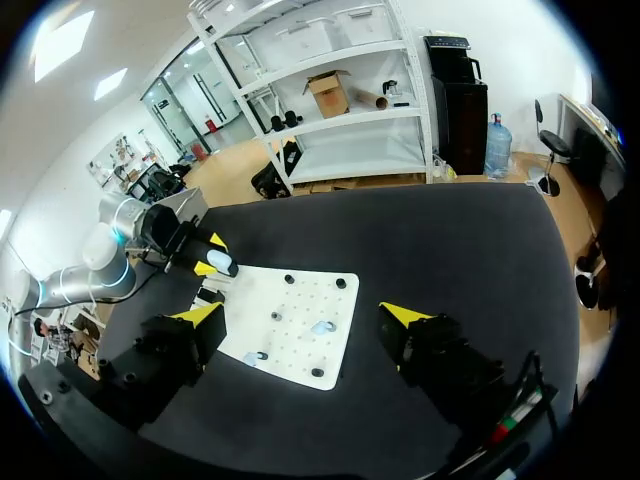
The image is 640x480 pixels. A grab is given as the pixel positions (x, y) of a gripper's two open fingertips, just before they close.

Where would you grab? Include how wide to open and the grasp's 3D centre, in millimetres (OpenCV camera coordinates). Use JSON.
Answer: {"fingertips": [[237, 361], [280, 358]], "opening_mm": 68, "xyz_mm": [-66, 169, 239]}

